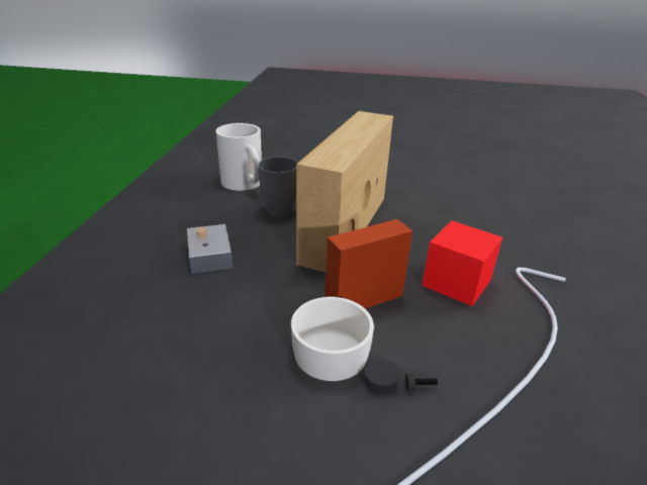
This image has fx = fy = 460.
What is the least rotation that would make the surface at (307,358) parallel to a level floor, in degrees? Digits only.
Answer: 87
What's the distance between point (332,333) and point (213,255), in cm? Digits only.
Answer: 17.5
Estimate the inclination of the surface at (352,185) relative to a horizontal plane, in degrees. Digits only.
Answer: 90
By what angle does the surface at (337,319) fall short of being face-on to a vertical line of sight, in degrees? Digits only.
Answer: 84
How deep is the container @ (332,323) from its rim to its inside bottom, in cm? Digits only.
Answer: 3.5
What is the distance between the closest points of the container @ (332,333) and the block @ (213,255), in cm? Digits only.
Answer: 14.0
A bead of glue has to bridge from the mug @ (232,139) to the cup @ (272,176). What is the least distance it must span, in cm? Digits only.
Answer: 2.5
